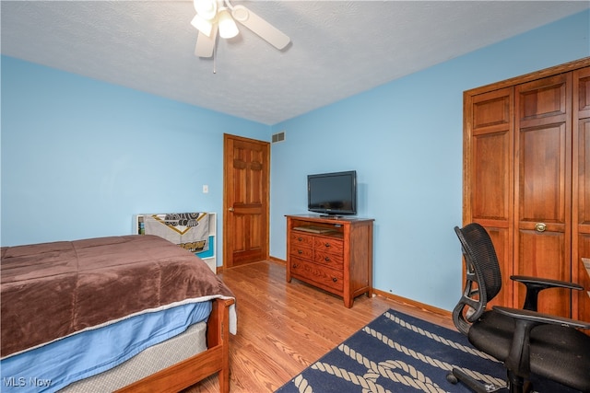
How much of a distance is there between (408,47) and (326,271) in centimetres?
239

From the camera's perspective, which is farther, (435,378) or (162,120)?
(162,120)

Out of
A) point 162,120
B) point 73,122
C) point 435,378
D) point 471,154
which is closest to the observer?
point 435,378

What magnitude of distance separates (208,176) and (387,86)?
276 cm

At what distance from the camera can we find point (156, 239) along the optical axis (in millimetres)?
2156

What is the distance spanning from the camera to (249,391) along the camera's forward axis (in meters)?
1.37

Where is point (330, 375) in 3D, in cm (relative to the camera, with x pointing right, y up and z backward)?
(23, -118, -150)

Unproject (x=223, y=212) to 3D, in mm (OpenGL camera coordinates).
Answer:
(-1164, -255, -3709)

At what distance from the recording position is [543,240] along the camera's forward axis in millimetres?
1820

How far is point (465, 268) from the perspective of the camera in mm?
2100

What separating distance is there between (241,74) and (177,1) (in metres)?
0.98

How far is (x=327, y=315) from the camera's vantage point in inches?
89.5

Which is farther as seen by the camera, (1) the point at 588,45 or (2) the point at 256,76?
(2) the point at 256,76

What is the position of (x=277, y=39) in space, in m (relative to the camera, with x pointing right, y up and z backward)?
(-0.12, 1.09, -1.57)

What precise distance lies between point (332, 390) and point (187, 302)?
1016mm

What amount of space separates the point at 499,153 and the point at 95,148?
13.6 ft

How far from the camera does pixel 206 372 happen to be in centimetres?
129

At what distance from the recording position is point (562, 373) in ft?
2.98

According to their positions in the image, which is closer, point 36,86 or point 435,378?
point 435,378

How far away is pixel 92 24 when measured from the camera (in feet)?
5.79

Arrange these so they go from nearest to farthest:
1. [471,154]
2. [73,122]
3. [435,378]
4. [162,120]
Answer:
[435,378] < [471,154] < [73,122] < [162,120]

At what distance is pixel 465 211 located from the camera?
2133 mm

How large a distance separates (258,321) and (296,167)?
2.40 meters
